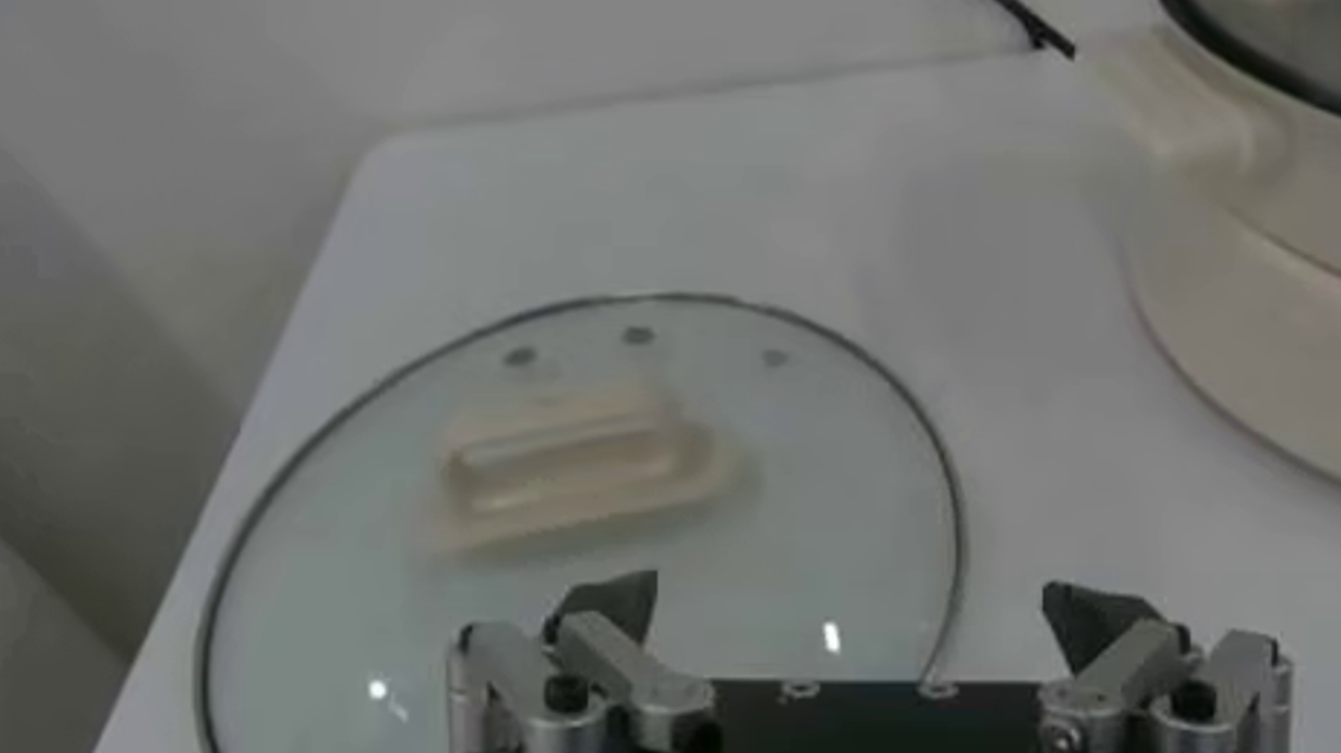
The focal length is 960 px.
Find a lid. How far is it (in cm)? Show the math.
Pixel: (670, 432)
Edge pixels: (203, 744), (912, 399)
Span in the image = sqrt((912 - 203)^2 + (744 - 399)^2) = 788 px
True span: about 27.8 cm
Depth = focal length * true span / span in the image = 960 * 27.8 / 788 = 33.9 cm
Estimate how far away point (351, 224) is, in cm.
54.6
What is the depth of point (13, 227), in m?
0.608
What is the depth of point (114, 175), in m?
0.599
